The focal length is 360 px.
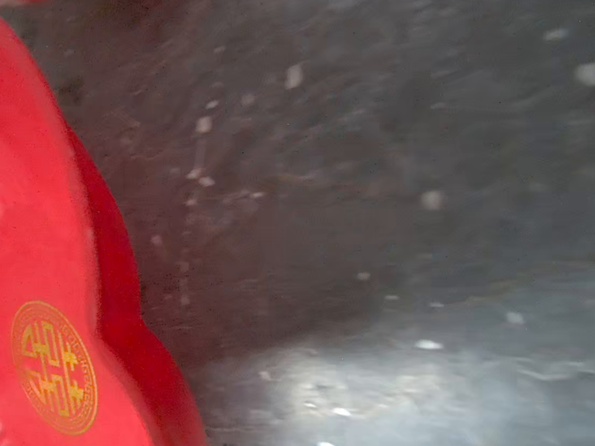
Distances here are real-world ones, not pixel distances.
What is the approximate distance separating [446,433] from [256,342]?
0.074 meters

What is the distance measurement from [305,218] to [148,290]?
0.245ft

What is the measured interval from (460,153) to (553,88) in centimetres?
2.8

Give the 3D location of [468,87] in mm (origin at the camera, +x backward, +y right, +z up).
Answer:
(-133, 51, 39)

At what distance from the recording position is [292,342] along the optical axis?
5.67 inches

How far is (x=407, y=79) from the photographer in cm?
13.5

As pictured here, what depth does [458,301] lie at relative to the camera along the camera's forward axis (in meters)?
0.137

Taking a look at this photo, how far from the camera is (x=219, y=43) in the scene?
0.457ft

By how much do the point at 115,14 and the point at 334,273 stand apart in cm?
13.0

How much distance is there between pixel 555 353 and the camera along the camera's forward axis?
135mm

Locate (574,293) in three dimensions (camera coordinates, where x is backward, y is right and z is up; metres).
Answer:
(-0.134, 0.084, -0.022)

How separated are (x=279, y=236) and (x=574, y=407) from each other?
0.109 m

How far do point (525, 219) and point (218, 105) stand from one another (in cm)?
11.0

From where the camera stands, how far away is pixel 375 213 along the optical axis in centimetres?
13.8

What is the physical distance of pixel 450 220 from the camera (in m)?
0.136

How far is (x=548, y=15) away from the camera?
0.130 meters

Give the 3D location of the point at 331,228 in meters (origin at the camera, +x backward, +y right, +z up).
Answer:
(-0.140, 0.011, -0.003)

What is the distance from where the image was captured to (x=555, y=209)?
133 millimetres
